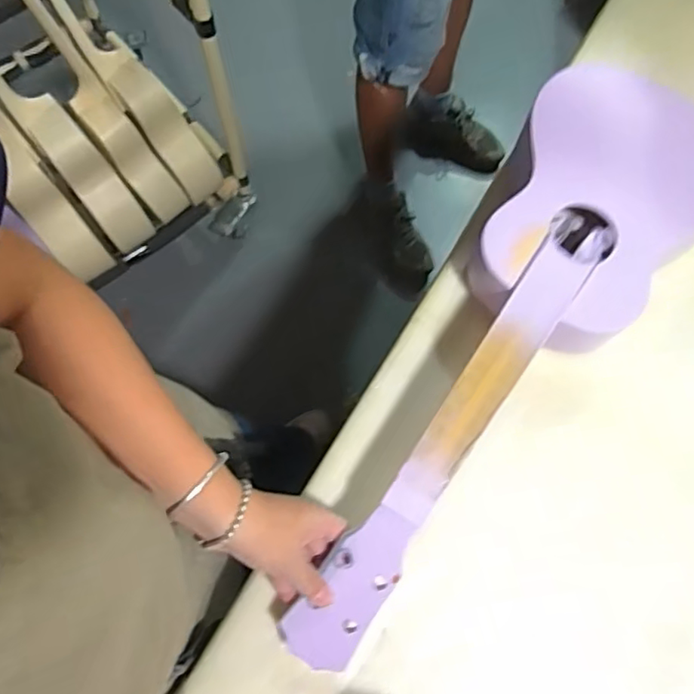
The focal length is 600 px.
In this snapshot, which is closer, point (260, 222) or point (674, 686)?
point (674, 686)

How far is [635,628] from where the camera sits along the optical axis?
1.647 ft

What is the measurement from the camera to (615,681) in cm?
48.8

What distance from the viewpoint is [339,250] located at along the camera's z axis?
1405 millimetres

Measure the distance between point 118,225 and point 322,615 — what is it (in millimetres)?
947

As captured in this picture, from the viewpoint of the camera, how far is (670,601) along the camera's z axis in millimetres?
505

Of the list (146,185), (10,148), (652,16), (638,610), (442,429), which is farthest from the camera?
(146,185)

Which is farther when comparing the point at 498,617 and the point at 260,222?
the point at 260,222

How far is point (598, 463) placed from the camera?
0.536m

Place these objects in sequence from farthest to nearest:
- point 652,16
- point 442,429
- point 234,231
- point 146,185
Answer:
point 234,231 → point 146,185 → point 652,16 → point 442,429

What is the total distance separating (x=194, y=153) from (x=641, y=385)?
0.915 metres

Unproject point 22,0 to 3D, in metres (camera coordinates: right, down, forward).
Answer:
(-0.508, -0.543, 0.953)

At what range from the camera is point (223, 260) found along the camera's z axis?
1.436m

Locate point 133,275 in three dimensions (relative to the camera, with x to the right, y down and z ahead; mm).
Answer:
(-496, -166, 1407)

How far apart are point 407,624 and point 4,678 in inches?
14.88

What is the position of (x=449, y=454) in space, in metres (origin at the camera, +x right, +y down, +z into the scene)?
(0.078, 0.082, 0.453)

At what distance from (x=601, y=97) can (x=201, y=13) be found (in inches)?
26.20

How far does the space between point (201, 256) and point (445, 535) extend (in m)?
1.066

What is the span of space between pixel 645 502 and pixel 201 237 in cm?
115.6

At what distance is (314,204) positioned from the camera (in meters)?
1.441

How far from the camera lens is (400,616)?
1.654 ft

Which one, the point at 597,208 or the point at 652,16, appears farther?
the point at 652,16

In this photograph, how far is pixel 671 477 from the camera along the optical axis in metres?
0.524
